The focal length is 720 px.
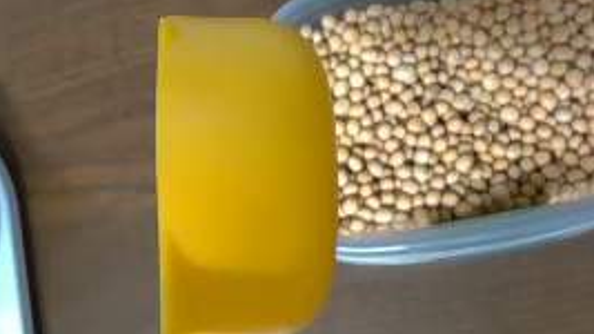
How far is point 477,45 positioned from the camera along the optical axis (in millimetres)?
324

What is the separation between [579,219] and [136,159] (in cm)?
21.9

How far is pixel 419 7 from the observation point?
32.2 centimetres

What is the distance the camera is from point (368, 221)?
11.81 inches

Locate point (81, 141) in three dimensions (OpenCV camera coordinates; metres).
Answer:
(-0.122, -0.015, 0.398)

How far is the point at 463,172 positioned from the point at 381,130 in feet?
0.121

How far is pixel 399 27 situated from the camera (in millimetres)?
321

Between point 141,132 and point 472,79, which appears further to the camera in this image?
point 141,132

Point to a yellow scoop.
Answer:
(236, 183)

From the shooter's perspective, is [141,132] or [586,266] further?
[141,132]

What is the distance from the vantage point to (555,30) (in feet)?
1.060

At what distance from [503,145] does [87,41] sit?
0.758 ft

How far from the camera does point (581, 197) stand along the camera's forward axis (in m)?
0.314

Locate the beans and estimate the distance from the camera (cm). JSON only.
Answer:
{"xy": [472, 92], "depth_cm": 32.1}

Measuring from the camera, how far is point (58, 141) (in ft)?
1.314

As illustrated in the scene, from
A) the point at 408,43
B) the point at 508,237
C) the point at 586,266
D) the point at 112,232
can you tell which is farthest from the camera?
the point at 112,232

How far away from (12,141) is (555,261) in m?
0.293

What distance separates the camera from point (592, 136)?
1.042ft

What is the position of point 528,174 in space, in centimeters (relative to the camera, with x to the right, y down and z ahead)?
(9.2, 0.4, 31.5)
